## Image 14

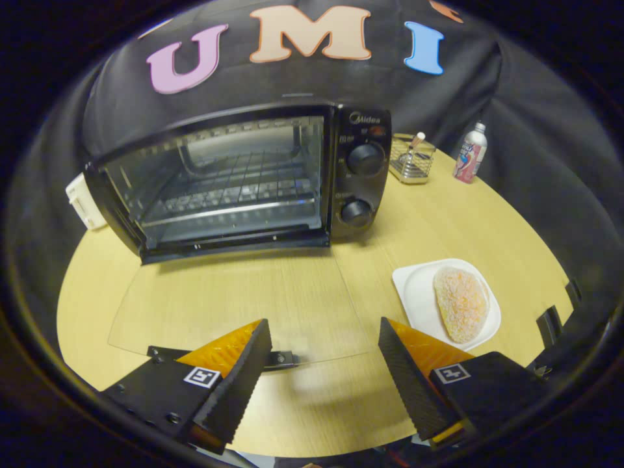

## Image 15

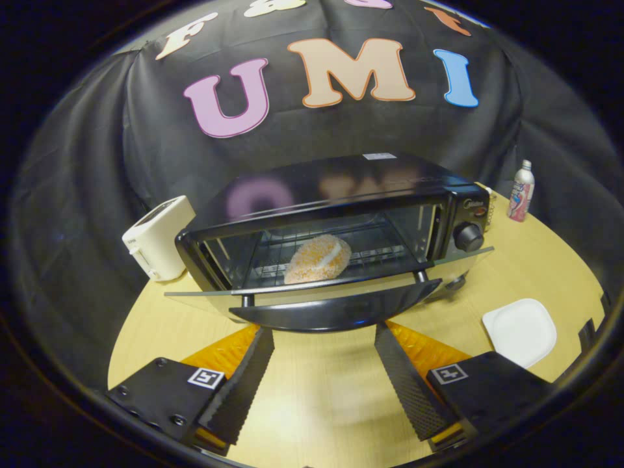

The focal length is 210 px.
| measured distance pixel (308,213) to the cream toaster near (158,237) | 37.4 centimetres |
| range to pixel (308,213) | 17.3 centimetres |
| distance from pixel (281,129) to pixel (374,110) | 28.4 centimetres |
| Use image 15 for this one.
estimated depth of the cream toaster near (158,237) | 36.5 centimetres |
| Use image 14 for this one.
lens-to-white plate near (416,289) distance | 21.4 centimetres |
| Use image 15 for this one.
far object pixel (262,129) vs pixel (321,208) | Pixel (262,129) |
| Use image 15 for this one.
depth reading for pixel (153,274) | 36.7 centimetres |
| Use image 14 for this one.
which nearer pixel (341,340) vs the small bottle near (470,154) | Pixel (341,340) |
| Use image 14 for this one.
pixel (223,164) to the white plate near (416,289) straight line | 38.8 centimetres |
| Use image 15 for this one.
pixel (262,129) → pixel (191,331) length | 61.2 centimetres |
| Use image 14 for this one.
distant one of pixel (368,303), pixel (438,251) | Pixel (438,251) |
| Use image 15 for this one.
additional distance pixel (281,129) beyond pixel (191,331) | 28.2 centimetres |
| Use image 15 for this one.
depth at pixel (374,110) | 51.4 centimetres |
